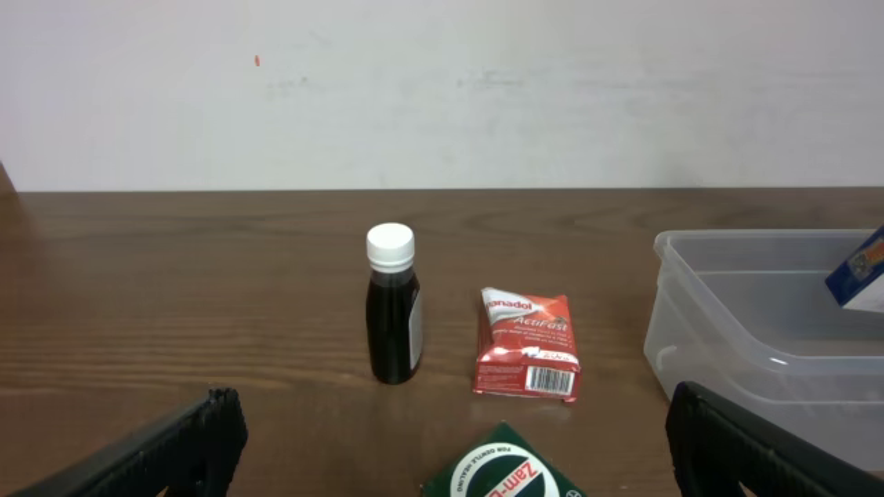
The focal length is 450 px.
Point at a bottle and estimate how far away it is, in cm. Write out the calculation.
Position in the image: (394, 289)
Opposite edges: (367, 304), (421, 302)
Size in pixels = √((421 - 367)² + (304 - 302)²) = 54 px
Real size ≈ 3.6 cm
Distance from the camera = focal length · real size / size in pixels = 450 · 3.6 / 54 = 30.0 cm
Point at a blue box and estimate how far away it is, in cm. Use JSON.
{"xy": [854, 282], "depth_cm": 30.5}
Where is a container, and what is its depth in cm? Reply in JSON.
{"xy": [796, 384], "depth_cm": 21.1}
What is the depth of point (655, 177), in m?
0.62
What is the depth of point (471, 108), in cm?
56.1
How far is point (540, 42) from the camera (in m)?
0.52
